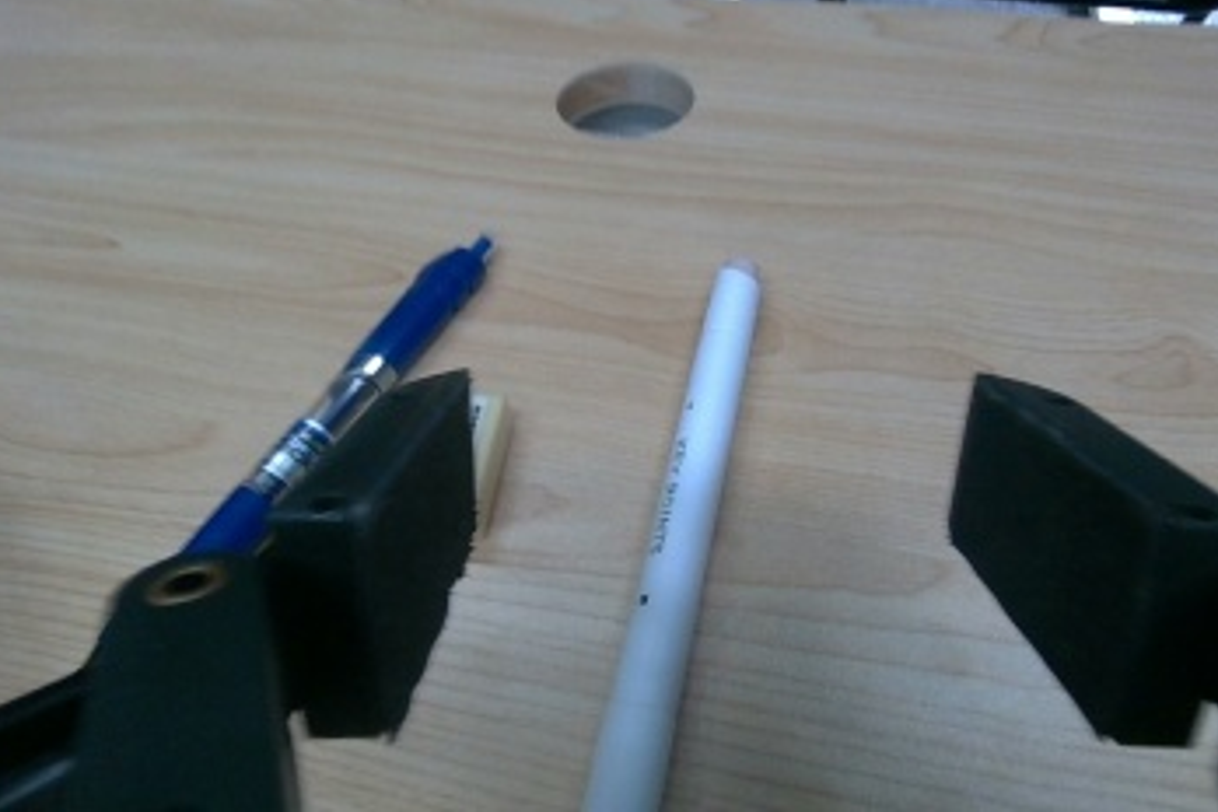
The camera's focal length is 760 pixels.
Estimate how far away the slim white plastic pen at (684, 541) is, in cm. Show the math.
Real size ≈ 1.2 cm
Endpoints: (651, 534), (709, 546)
Size in the image = √((709 - 651)² + (546 - 534)²) = 59 px
Depth = focal length × real size / size in the image = 760 × 1.2 / 59 = 15.5 cm
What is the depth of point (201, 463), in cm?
18.4
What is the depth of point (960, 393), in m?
0.186
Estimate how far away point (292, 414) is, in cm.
19.2
